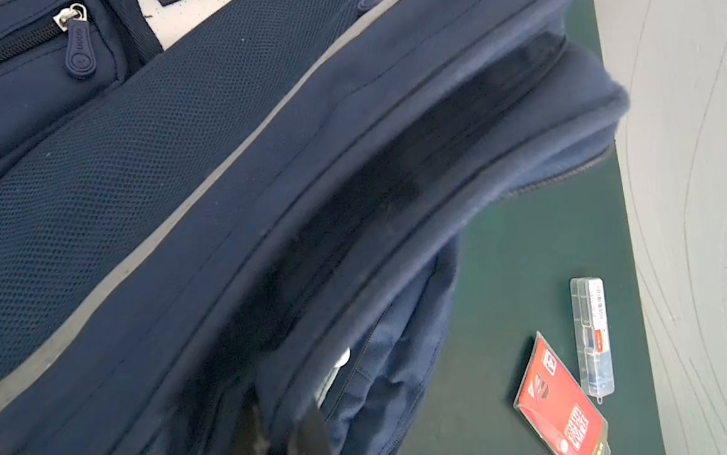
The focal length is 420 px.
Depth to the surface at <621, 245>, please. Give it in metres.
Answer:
The camera is 0.70 m from the surface at <621, 245>.
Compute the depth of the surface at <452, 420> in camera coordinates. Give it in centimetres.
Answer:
Around 45 cm.
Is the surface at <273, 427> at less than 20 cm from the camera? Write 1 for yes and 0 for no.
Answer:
1
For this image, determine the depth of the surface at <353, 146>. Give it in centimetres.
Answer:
Somewhere near 9 cm.
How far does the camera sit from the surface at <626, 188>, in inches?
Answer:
About 30 in from the camera.
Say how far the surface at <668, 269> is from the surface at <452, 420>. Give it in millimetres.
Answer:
Around 472 mm, point to point.
